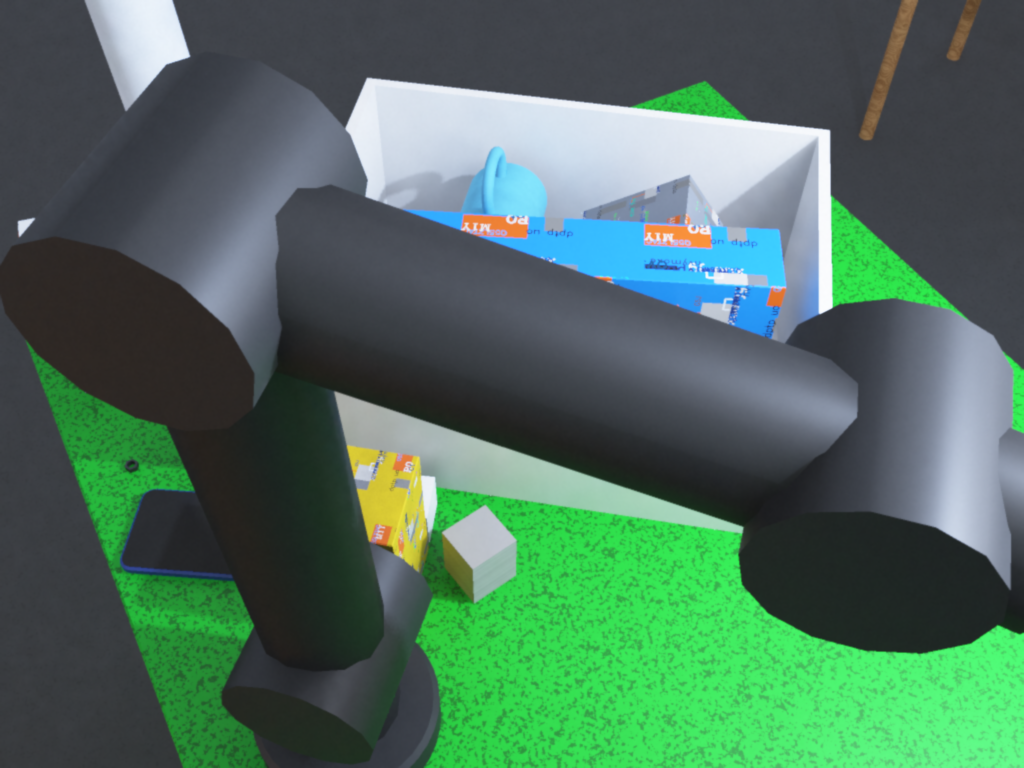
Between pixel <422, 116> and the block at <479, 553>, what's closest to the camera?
the block at <479, 553>
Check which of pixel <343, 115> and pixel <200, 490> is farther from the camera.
pixel <343, 115>
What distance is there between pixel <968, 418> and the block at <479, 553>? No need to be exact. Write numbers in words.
forty-five centimetres
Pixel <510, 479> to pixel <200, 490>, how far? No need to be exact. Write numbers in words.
forty centimetres
